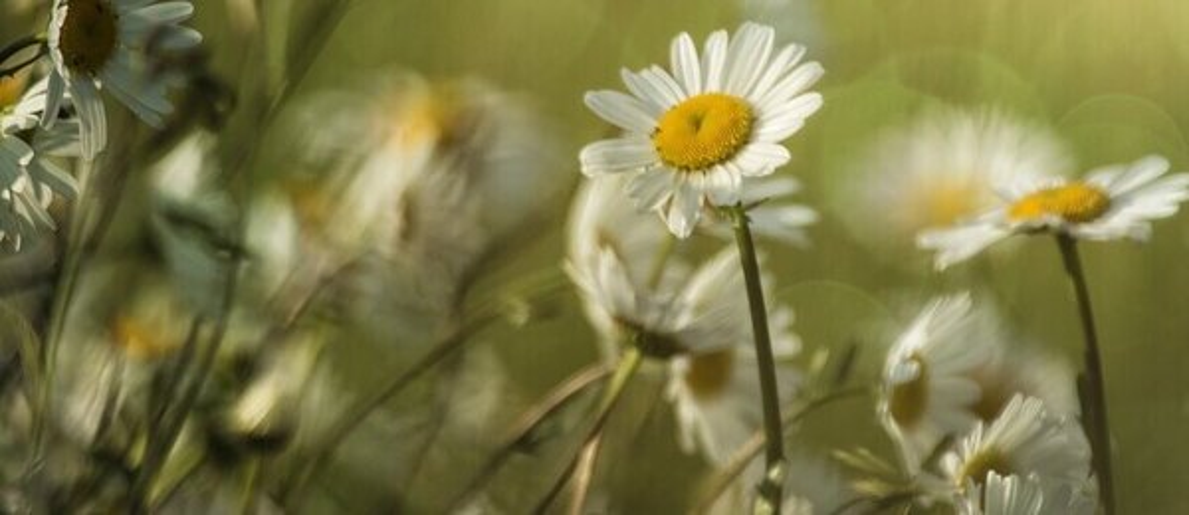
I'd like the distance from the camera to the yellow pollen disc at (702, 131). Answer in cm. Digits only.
43.9
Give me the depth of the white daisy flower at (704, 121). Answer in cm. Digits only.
44.2
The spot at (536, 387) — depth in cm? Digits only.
53.4
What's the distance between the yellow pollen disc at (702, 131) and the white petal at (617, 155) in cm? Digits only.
1.4
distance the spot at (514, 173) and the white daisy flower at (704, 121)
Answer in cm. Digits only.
8.7
